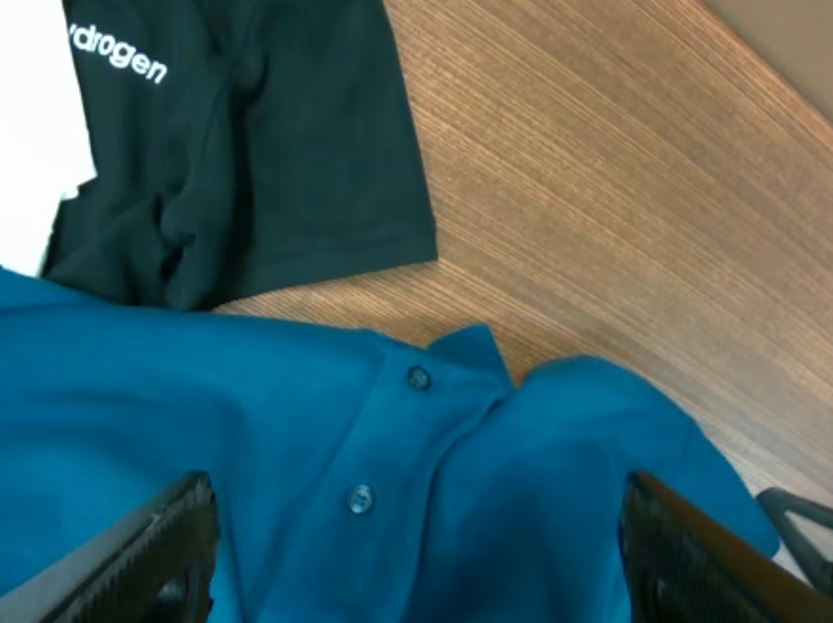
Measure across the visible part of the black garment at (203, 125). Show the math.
Real size: about 15.3 cm
Edges: (89, 125), (412, 125)
Size in pixels = 412 - 89 = 323 px
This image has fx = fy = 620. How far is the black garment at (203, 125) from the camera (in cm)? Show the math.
Distance from the camera = focal length * real size / size in pixels = 620 * 15.3 / 323 = 29.4 cm
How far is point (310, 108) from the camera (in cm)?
30.7
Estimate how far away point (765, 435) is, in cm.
40.1
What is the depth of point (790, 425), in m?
0.41
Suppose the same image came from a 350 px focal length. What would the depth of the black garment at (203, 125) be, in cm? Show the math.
Distance from the camera = focal length * real size / size in pixels = 350 * 15.3 / 323 = 16.6 cm
